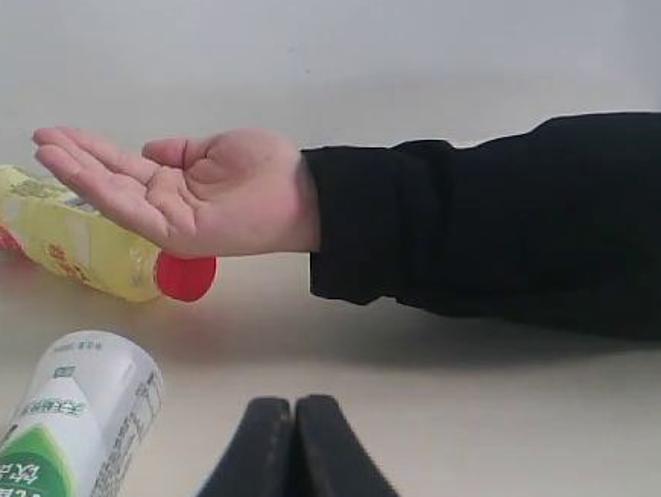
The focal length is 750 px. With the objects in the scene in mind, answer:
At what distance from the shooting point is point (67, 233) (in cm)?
47.6

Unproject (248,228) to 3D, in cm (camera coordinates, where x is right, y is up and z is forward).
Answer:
(-3.9, 0.9, 35.6)

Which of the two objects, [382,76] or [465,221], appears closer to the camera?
[465,221]

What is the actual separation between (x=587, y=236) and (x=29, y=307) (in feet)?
1.14

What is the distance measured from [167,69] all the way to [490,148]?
35.0 centimetres

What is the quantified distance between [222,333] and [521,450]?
0.19m

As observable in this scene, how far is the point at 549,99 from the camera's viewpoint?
0.71 metres

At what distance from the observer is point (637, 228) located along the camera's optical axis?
0.37 m

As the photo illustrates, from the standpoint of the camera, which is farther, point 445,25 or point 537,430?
point 445,25

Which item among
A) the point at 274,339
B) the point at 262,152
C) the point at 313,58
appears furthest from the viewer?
the point at 313,58

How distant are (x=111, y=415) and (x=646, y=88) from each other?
61.1cm

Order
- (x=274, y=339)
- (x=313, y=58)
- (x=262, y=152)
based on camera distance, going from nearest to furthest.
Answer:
(x=262, y=152) < (x=274, y=339) < (x=313, y=58)

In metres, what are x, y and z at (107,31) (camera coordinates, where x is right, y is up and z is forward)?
(-0.184, 0.179, 0.610)

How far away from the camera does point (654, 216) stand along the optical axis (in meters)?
0.36

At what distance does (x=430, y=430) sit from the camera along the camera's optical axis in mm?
388

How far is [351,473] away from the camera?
0.09 m

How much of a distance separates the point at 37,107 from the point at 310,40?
242 mm

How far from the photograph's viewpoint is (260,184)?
35.9 cm

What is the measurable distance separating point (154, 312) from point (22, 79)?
273 mm

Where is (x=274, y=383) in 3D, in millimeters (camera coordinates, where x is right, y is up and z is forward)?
(-32, -76, 420)

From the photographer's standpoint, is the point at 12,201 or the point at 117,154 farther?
the point at 12,201

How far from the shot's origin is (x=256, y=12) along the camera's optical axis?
0.62 m

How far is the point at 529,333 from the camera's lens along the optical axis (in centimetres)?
45.9
